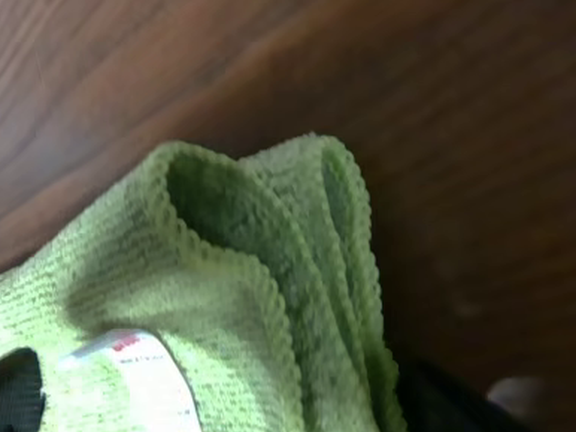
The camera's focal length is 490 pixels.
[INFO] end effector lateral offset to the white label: 1.4 centimetres to the left
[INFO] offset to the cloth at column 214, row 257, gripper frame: 0.1 centimetres to the left, 2.9 centimetres up, 0.2 centimetres forward
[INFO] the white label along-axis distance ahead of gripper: 1.3 centimetres
